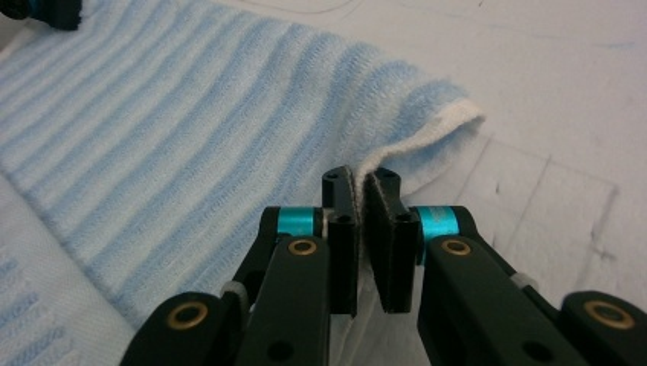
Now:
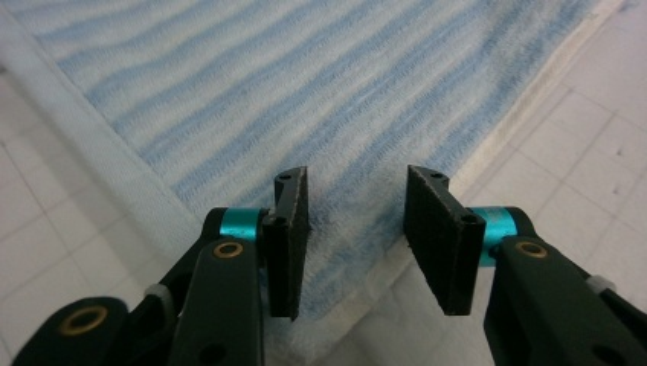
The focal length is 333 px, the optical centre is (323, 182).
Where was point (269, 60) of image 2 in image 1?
[126, 177]
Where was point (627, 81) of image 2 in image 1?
[506, 92]
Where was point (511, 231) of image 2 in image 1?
on the gripper
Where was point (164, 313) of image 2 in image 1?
on the gripper
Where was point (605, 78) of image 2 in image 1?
[480, 95]
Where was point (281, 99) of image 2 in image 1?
[135, 221]
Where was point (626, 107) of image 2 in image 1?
[505, 126]
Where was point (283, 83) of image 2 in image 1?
[137, 201]
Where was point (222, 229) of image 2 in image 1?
on the gripper
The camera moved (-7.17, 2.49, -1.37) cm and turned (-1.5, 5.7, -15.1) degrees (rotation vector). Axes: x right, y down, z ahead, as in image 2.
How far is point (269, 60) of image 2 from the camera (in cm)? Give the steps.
In image 1: (126, 177)
Lens distortion: small
With the camera's turn undone = (126, 177) rotated by (1.5, -5.7, 15.1) degrees = (88, 108)
Parallax in x = 88 - 269 = -181 px
Pixels from centre = 88 - 323 = -235 px
Depth = (focal length × move right - pixels from centre × move ahead) / parallax = (333 × (-7.17) - (-235) × (-1.37)) / (-181) = (-2387.61 - 321.95) / (-181) = -2709.56 / (-181) = 15.0 cm
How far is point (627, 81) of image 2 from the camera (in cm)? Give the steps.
In image 1: (506, 92)
Lens distortion: small
With the camera's turn undone = (506, 92) rotated by (1.5, -5.7, 15.1) degrees = (483, 132)
Parallax in x = 483 - 627 = -144 px
Pixels from centre = 483 - 323 = 160 px
Depth = (focal length × move right - pixels from centre × move ahead) / parallax = (333 × (-7.17) - 160 × (-1.37)) / (-144) = (-2387.61 - (-219.2)) / (-144) = -2168.41 / (-144) = 15.1 cm
